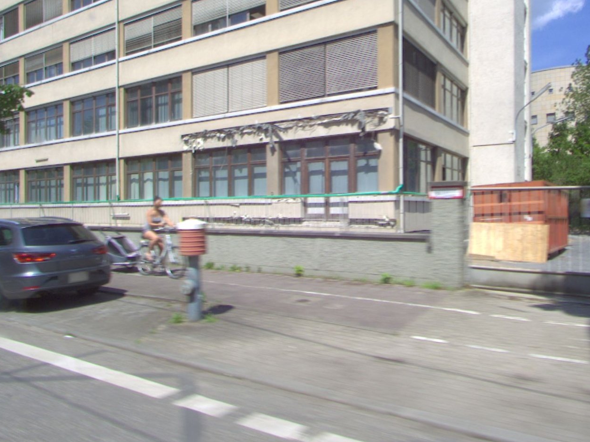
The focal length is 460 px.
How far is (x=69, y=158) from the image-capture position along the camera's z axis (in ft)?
104

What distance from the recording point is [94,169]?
31.1 metres

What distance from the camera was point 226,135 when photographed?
2352cm

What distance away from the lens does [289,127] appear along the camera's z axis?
21243 millimetres

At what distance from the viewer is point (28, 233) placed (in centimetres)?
769

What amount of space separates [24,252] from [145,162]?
21689 millimetres

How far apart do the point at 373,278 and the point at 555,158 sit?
42639mm

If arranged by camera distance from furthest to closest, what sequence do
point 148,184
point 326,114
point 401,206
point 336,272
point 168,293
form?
1. point 148,184
2. point 326,114
3. point 401,206
4. point 336,272
5. point 168,293

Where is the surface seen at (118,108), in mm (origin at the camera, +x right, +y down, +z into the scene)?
(-10662, -6595, 28428)

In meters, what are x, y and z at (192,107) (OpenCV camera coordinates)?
(-5.50, -5.95, 25.10)

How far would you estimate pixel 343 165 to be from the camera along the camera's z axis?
804 inches

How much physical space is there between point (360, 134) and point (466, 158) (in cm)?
1158

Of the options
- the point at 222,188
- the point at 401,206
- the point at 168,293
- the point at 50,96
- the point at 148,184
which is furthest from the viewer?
the point at 50,96

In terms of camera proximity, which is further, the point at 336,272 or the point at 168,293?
the point at 336,272

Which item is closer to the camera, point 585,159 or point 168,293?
point 168,293

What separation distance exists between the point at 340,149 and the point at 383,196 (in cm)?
318

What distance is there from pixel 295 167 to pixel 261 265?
11656mm

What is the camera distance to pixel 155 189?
2719cm

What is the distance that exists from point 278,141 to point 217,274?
1229 cm

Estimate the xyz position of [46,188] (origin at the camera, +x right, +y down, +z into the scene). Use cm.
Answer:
(-1766, -224, 3390)

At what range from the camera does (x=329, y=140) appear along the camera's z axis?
2042cm

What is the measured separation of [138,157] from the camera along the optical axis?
27.9 metres

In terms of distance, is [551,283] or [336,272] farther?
[336,272]
